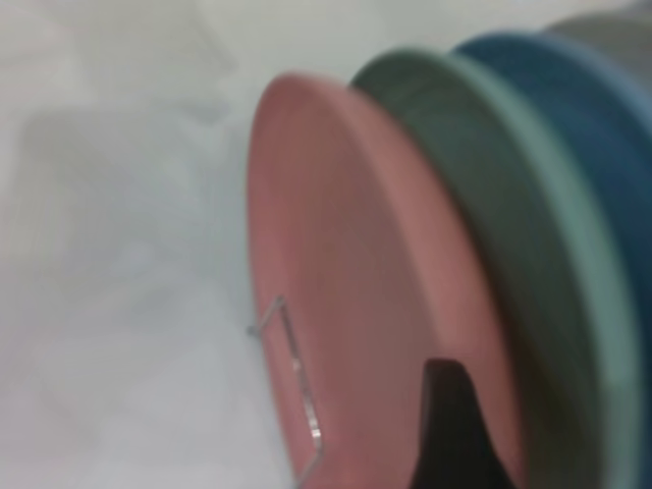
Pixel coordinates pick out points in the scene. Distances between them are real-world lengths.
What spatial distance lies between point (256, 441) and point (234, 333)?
57 millimetres

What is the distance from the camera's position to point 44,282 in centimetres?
33.0

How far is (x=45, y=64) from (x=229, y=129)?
0.381ft

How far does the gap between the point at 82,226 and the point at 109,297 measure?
0.146 ft

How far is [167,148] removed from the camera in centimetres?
36.7

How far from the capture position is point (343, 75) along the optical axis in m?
0.40

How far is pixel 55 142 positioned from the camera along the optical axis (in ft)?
1.18

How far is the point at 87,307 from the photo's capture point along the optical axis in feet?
1.08

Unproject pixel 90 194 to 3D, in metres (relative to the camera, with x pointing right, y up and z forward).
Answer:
(-0.129, 0.031, 0.351)

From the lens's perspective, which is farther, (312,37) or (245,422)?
(312,37)

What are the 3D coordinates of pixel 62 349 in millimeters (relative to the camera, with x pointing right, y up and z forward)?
(-132, -51, 319)

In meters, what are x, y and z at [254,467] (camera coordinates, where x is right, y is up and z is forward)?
(-0.033, -0.109, 0.312)

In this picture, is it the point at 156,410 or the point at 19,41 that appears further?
the point at 19,41

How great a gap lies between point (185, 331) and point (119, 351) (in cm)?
3.5

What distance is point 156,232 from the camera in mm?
348

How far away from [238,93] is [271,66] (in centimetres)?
2.9

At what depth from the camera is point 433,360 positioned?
4.80 inches

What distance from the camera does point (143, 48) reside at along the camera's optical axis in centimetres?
38.8

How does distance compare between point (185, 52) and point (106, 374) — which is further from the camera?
point (185, 52)

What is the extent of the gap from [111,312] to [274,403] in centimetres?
9.9

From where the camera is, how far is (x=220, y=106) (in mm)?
382
